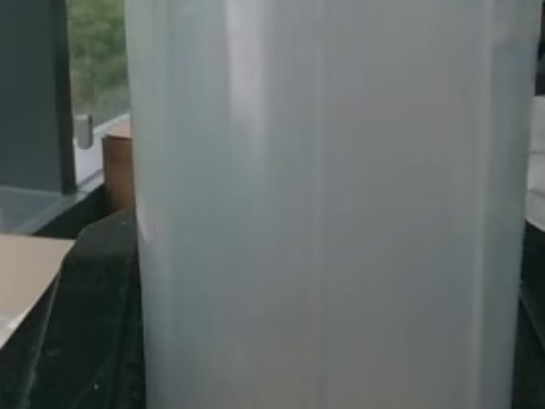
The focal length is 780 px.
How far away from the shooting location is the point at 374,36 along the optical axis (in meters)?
0.058

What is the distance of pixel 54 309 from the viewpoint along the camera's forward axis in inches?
2.61

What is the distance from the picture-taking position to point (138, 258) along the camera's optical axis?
2.67 inches

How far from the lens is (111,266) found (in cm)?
7.0

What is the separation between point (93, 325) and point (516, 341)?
35 mm

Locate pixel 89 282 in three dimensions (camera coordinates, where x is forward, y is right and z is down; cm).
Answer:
(6.9, -1.6, 0.7)

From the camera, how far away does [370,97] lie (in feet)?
0.191

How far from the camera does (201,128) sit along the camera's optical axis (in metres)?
0.060

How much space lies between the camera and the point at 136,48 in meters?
0.063

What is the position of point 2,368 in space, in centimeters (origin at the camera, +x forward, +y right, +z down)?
(6.2, -2.2, 1.3)

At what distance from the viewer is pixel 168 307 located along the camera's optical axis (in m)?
0.064

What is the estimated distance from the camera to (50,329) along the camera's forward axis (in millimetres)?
65

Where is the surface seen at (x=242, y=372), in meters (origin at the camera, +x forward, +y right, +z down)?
(0.063, -0.002, 0.013)
